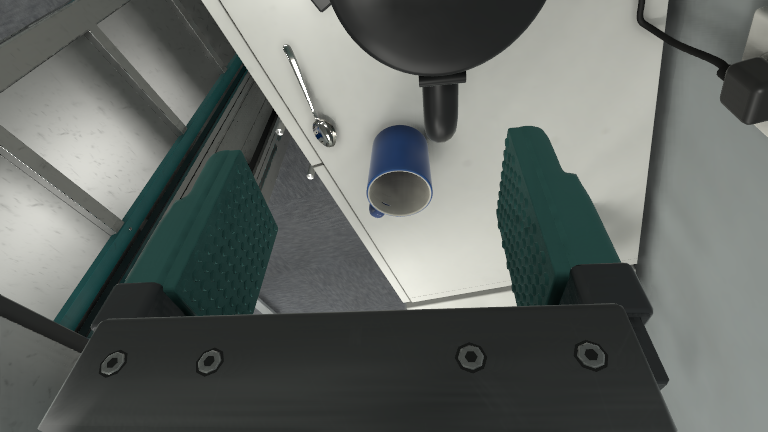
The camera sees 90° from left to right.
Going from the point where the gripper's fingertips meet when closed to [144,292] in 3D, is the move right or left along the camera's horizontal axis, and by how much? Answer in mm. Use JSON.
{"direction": "left", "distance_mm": 50}

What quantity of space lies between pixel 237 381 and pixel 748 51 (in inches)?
16.61

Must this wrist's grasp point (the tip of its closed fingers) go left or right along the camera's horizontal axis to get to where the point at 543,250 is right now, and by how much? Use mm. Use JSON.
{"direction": "right", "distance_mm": 37}

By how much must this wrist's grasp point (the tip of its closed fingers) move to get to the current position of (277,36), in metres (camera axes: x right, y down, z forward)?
(-0.116, -0.189, 0.301)

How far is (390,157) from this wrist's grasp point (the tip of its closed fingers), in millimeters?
333

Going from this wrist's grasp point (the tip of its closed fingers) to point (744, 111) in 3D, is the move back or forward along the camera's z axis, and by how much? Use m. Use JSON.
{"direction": "forward", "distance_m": 0.157}

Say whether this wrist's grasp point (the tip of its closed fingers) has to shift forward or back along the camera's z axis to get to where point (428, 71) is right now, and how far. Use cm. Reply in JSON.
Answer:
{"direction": "forward", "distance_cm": 9.6}

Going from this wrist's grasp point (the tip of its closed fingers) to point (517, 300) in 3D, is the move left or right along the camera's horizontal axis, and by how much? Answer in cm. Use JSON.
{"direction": "right", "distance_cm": 4.0}

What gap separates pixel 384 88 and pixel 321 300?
84.24 inches

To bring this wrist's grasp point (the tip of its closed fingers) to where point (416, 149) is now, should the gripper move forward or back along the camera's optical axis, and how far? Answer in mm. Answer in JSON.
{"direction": "forward", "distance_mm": 345}

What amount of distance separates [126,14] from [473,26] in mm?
965

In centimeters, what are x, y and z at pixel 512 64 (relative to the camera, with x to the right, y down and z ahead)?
(14.7, -17.4, 44.6)

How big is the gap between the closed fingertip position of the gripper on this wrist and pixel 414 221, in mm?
516

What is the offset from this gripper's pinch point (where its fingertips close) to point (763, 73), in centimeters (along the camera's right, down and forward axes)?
(27.1, -9.0, 14.5)

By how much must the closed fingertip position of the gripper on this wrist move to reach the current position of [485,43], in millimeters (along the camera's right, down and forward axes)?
(58, -84, 82)

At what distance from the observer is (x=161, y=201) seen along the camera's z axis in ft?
2.205

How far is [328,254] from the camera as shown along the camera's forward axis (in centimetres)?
211.0

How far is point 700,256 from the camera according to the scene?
485 millimetres

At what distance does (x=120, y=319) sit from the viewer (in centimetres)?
7.4

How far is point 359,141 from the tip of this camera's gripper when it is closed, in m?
0.412
